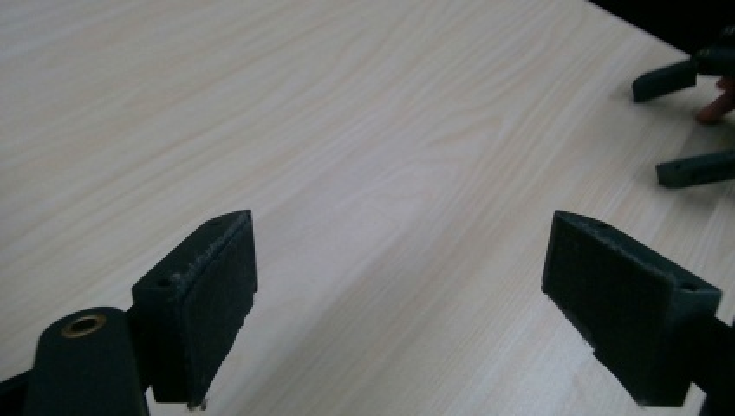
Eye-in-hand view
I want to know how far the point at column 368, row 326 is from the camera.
Approximately 7.8 in.
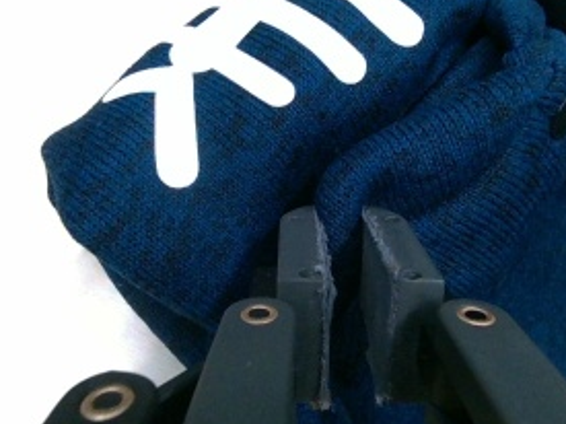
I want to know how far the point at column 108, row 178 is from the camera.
Approximately 3.5 in.
